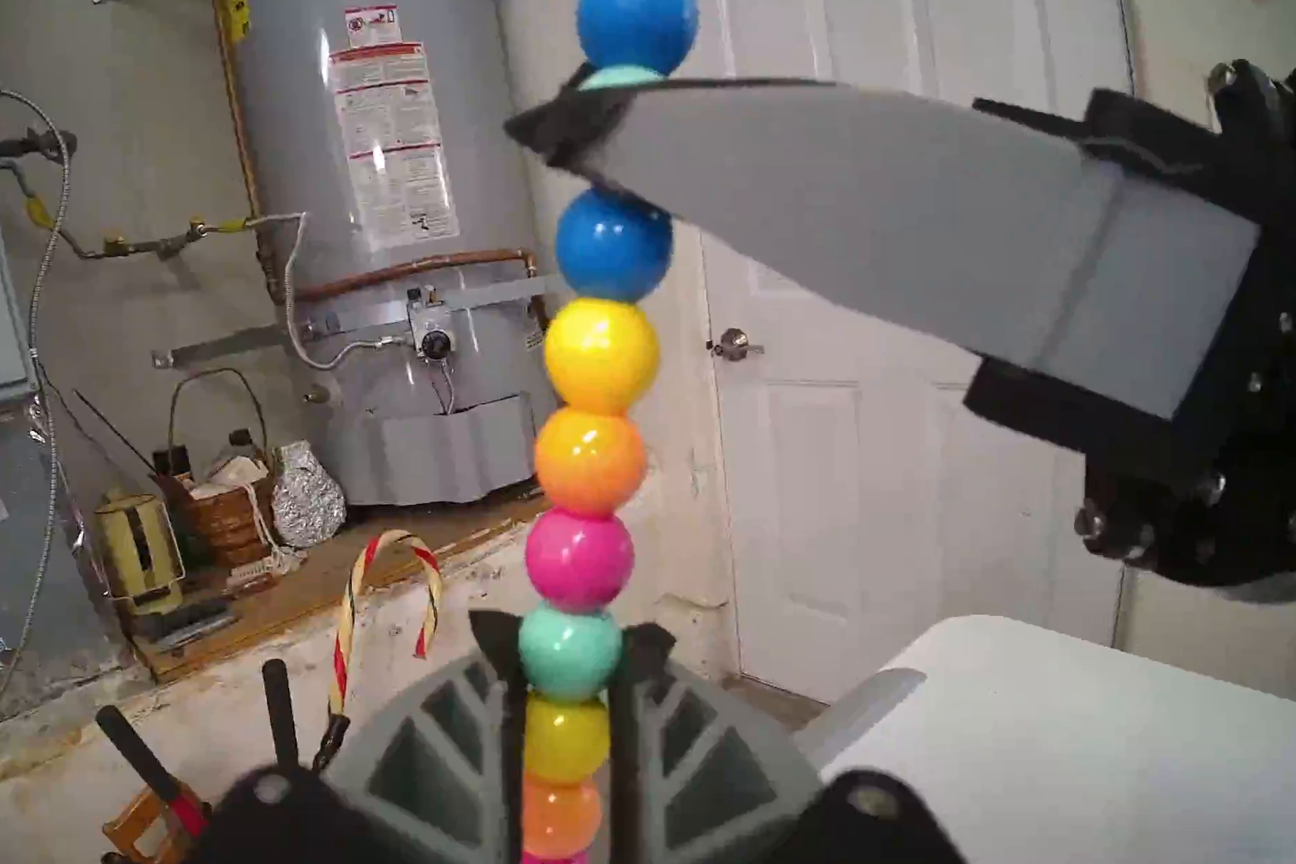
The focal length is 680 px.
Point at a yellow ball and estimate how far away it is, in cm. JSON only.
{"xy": [595, 358], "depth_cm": 9.4}
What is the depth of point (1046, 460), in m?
1.06
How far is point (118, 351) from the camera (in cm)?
146.7
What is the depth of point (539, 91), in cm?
154.1
